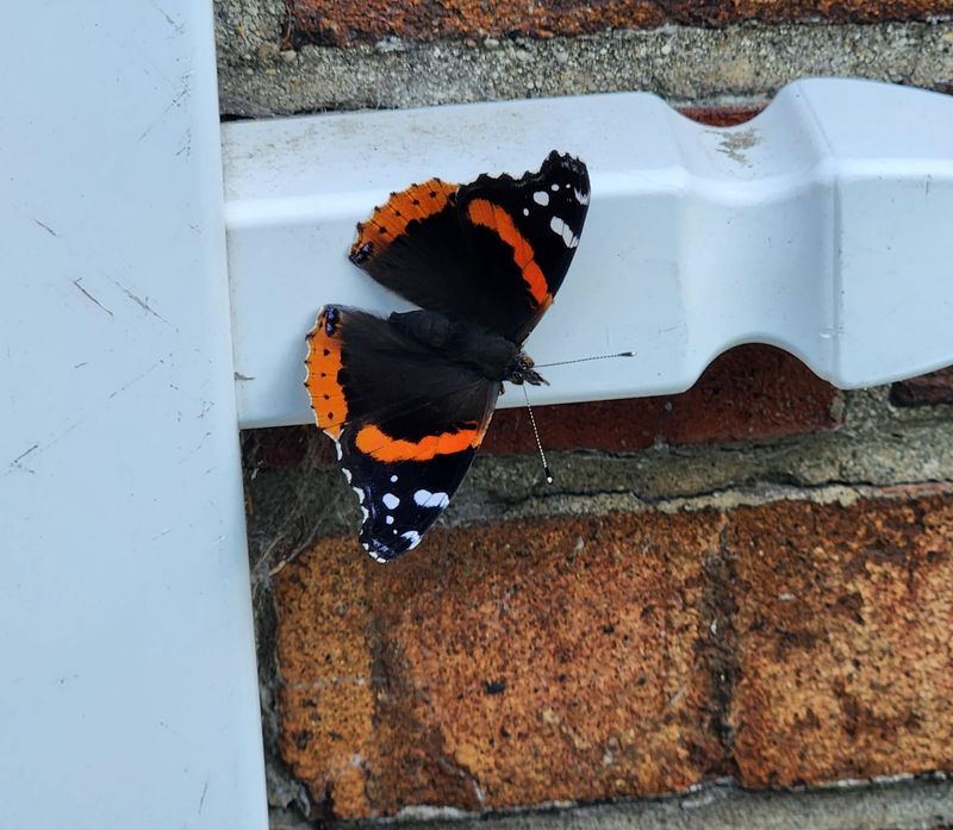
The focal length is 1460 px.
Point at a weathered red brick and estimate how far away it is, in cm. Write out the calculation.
Position in the image: (499, 665)
Endpoints: (281, 693), (703, 640)
Span in the image = sqrt((703 - 281)^2 + (693 - 640)^2) = 425 px
Real span: about 9.8 cm
Distance = focal length * real span / span in the image = 1460 * 9.8 / 425 = 33.7 cm
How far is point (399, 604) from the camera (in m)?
0.335
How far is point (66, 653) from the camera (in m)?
0.288
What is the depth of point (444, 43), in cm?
32.1
